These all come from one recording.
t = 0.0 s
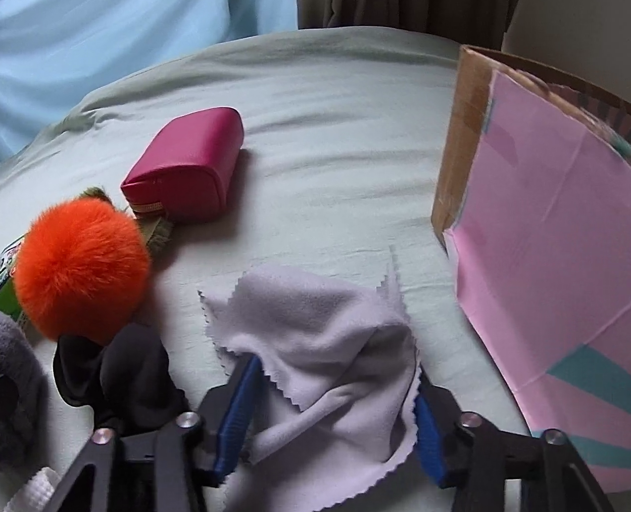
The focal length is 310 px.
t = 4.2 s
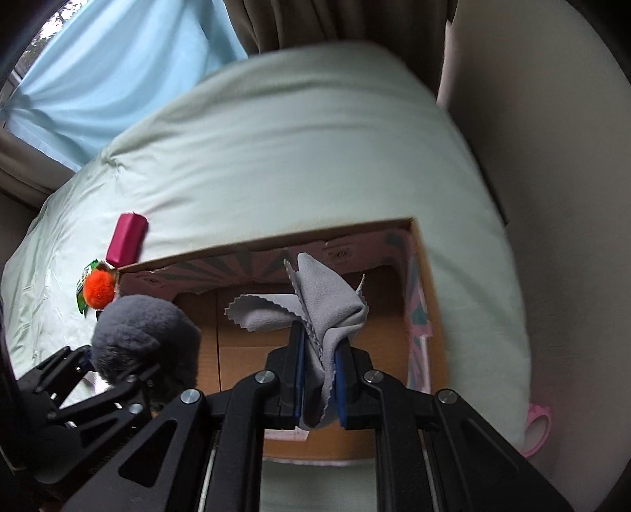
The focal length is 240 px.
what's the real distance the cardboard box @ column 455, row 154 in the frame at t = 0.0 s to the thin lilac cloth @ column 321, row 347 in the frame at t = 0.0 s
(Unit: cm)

About 10.0 cm.

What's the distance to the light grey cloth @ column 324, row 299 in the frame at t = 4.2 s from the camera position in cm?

About 12.0 cm.

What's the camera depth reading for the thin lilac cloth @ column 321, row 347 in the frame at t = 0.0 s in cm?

About 10.6 cm.

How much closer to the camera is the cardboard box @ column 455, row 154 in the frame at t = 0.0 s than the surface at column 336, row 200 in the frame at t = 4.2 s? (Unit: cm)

16.9 cm.

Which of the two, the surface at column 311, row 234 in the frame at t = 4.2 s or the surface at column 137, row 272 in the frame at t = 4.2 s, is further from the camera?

The surface at column 137, row 272 in the frame at t = 4.2 s.

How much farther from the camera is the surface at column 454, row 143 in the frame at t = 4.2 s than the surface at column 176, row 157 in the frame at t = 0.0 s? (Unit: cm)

11.8 cm.

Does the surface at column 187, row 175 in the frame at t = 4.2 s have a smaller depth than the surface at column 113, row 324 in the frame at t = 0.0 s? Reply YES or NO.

NO.

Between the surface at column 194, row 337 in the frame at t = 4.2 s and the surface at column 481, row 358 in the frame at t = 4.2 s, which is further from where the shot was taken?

The surface at column 481, row 358 in the frame at t = 4.2 s.

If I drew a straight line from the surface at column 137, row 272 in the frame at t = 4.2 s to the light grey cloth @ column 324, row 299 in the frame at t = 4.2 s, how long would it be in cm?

About 22.2 cm.

